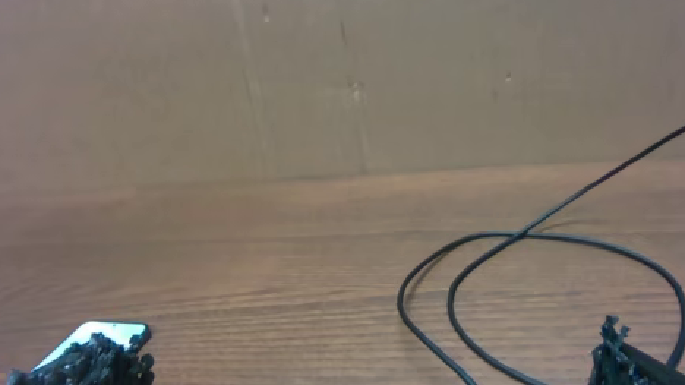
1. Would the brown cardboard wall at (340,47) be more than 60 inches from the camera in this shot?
Nope.
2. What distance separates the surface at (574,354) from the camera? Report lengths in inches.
12.4 inches.
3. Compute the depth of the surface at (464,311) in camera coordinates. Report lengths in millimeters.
376 millimeters.
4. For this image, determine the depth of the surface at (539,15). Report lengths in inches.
20.6 inches.
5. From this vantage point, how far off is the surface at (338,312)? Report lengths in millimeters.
404 millimeters.
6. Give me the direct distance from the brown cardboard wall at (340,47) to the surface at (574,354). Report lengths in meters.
0.440 meters.
